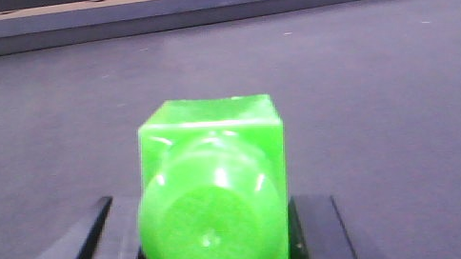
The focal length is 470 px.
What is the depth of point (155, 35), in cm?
106.3
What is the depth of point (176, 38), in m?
1.045
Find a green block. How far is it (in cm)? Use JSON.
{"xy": [211, 172], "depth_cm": 9.6}
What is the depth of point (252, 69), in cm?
89.9
